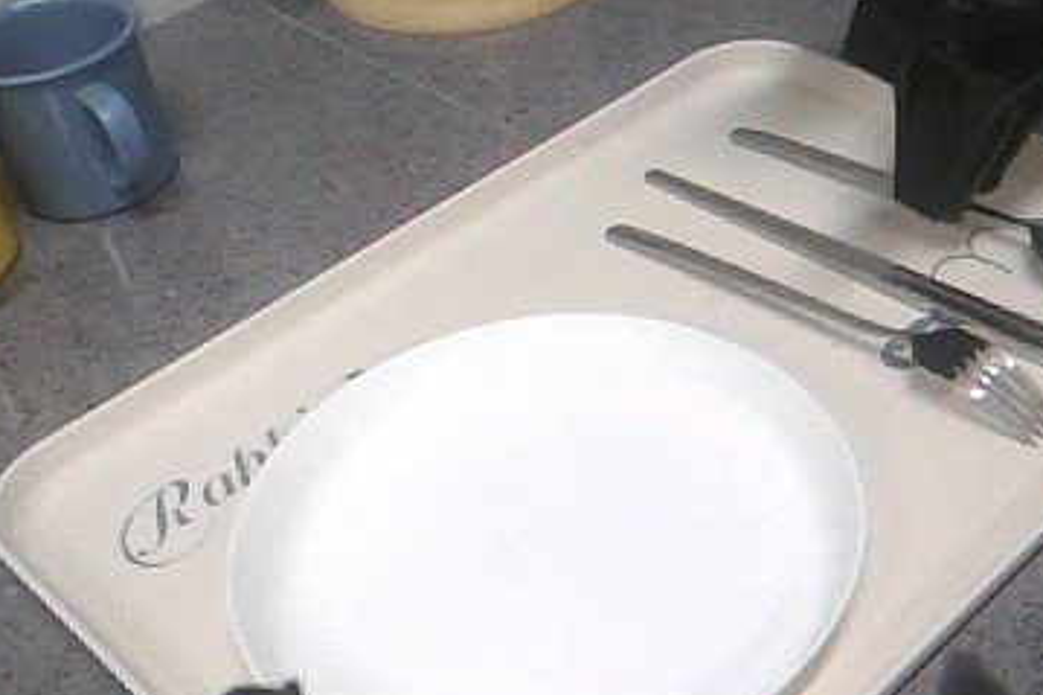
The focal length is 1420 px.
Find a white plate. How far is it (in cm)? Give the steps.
Location: (553, 545)
Endpoints: (230, 556), (861, 556)
Apparent size = 861 - 230 = 631 px
Physical size ≈ 18.4 cm
Distance = focal length × physical size / apparent size = 1420 × 18.4 / 631 = 41.4 cm
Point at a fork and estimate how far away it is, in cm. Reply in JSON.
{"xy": [980, 370], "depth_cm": 45.7}
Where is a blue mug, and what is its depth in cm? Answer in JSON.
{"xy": [56, 71], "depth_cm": 53.6}
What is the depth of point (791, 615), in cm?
39.6
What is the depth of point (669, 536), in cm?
42.5
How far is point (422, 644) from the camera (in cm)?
40.4
